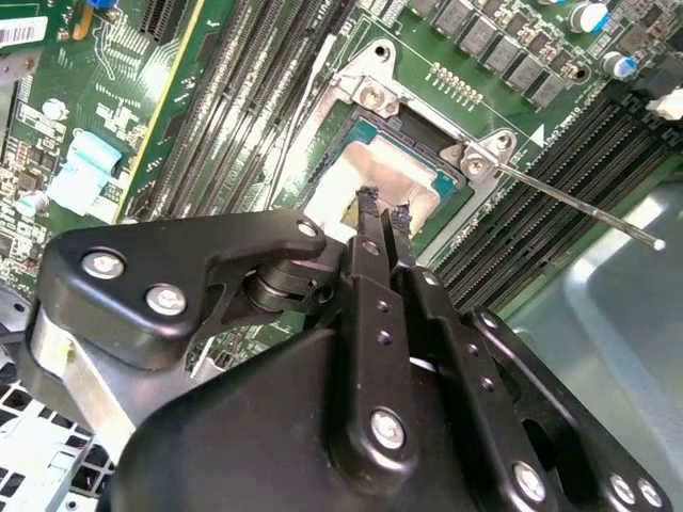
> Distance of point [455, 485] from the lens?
Depth: 6.7cm.
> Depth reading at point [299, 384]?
It's roughly 7.1cm from the lens.
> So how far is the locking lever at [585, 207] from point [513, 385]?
That's roughly 5.3cm.
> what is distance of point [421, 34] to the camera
I'd say 14.0cm.
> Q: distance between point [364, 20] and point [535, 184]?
Straight line: 7.7cm.
